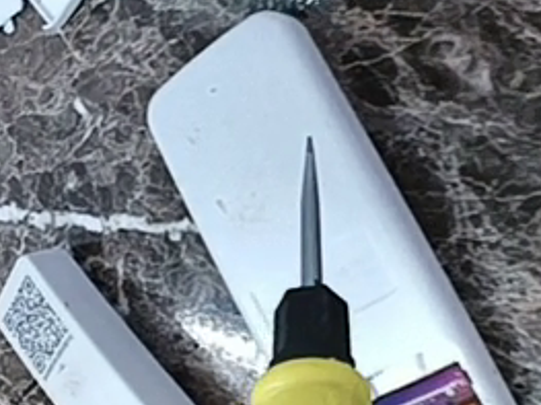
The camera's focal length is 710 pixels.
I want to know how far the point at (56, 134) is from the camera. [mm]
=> 248
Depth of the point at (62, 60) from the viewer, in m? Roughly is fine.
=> 0.24
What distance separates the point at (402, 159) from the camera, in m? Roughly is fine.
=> 0.18
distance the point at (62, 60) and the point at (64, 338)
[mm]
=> 98
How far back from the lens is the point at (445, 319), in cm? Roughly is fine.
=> 17
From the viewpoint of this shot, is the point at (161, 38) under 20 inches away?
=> yes
